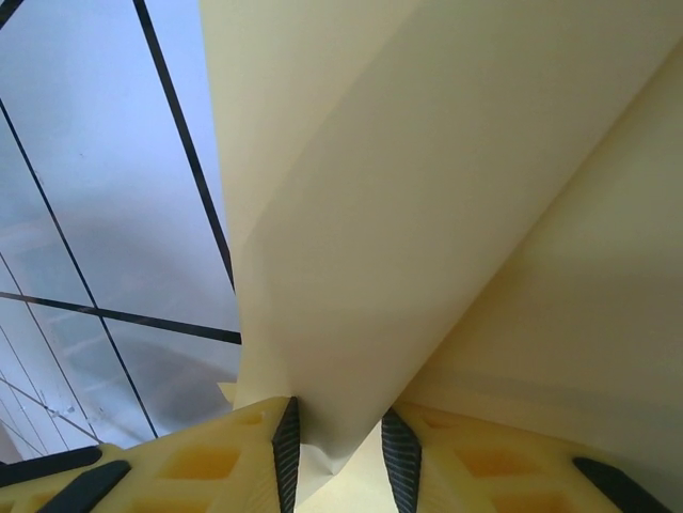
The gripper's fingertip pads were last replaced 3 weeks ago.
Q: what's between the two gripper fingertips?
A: A folded edge of the pale sheet is between the fingertips.
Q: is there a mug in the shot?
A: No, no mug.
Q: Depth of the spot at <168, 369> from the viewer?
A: 152 millimetres.
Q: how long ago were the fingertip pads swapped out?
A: They were replaced 3 weeks ago.
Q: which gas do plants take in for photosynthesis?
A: Carbon dioxide
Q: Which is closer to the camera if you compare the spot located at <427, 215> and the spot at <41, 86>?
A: The spot located at <427, 215>.
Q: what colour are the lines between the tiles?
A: The lines between the tiles are black.
